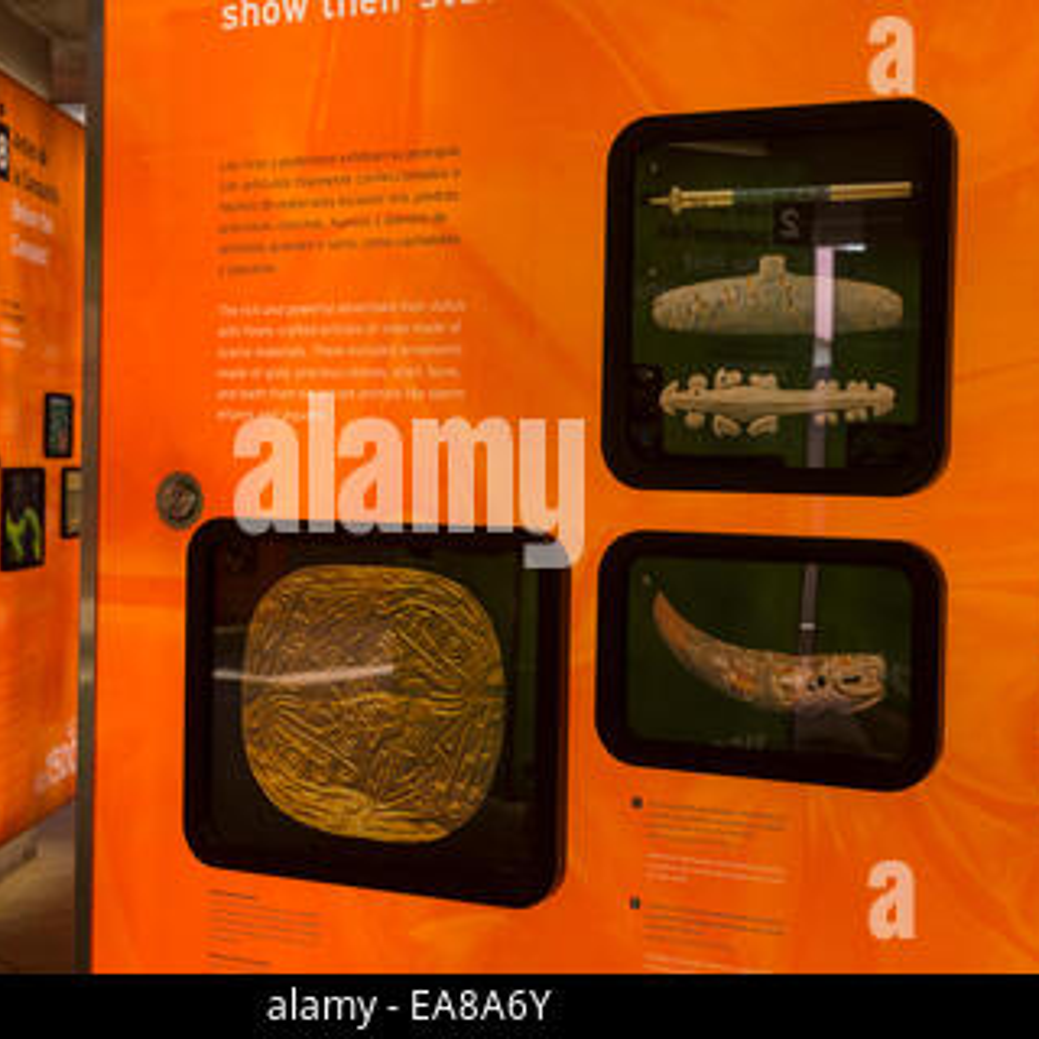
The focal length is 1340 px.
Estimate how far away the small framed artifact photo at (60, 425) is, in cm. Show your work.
Edge pixels: (58, 393), (58, 458)
Actual size: about 24.4 cm
Size in pixels = 458 - 393 = 65 px
Distance from the camera = focal length * actual size / size in pixels = 1340 * 24.4 / 65 = 503.0 cm
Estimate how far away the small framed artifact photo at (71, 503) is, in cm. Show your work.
Edge pixels: (72, 467), (71, 538)
Actual size: about 27.4 cm
Size in pixels = sqrt((72 - 71)^2 + (538 - 467)^2) = 71 px
Distance from the camera = focal length * actual size / size in pixels = 1340 * 27.4 / 71 = 517.1 cm
